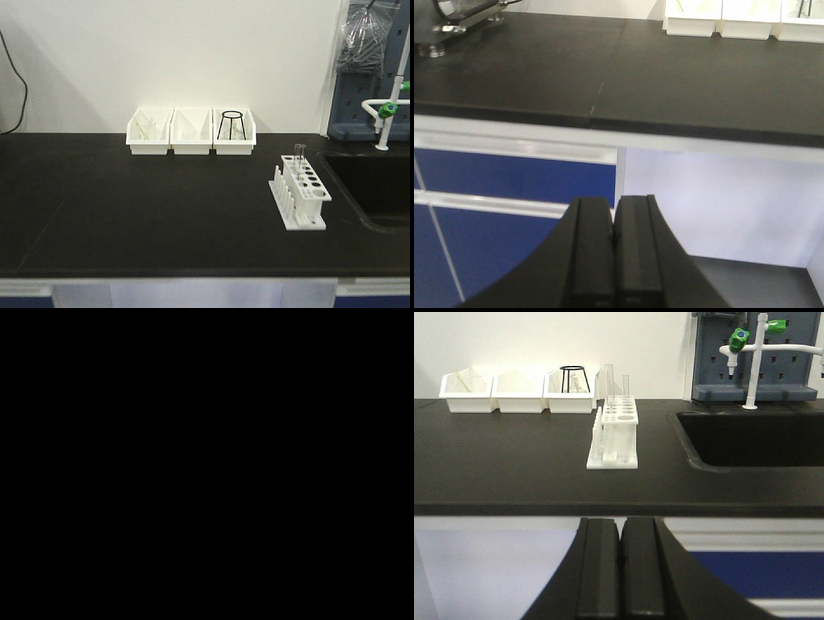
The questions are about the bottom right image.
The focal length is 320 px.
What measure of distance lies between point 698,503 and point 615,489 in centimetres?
13.7

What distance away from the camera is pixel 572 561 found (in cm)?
9.5

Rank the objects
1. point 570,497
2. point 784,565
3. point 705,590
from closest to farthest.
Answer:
1. point 705,590
2. point 570,497
3. point 784,565

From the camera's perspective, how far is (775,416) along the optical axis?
0.972 meters

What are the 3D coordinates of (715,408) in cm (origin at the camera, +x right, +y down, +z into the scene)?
(31.3, -15.4, 103.2)

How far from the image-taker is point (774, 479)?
0.567 metres

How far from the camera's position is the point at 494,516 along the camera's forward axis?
0.499 meters

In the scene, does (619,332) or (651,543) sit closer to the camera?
(651,543)

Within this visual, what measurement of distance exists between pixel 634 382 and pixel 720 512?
2.531ft

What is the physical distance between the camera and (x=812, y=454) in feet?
3.303

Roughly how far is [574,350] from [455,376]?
0.400 m

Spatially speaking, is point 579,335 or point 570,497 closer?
point 570,497

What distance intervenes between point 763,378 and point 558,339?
0.731 m

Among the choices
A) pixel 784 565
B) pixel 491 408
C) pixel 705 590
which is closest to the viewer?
pixel 705 590

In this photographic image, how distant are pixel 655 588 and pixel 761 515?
0.463 m

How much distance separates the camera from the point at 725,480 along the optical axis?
561mm

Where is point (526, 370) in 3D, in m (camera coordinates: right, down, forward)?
(-0.336, -0.310, 1.160)

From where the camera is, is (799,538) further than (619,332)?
No

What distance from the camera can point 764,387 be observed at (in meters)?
1.103

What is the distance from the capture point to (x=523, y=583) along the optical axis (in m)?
1.017

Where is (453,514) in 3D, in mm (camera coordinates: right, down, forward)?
(-256, 91, 500)

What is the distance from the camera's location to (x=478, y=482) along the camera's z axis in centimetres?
56.2

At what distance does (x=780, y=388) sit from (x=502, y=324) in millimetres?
981
